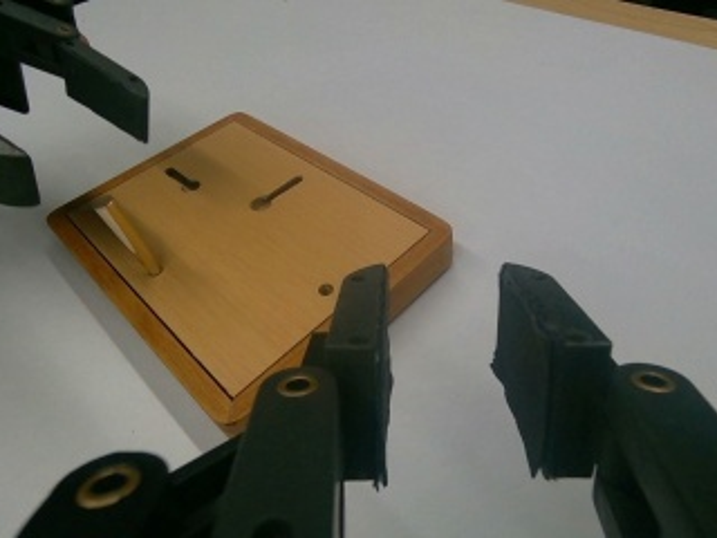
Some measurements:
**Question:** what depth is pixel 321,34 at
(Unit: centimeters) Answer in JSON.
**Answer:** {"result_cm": 41.1}

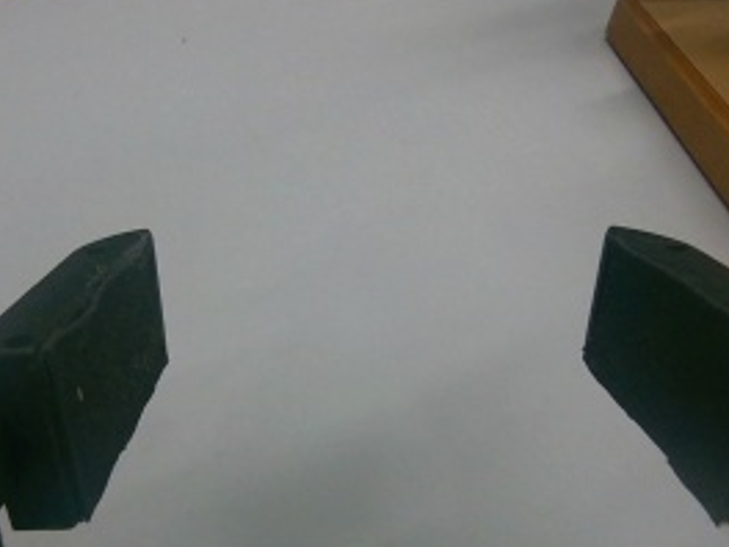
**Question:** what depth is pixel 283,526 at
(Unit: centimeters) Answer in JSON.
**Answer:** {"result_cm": 14.1}

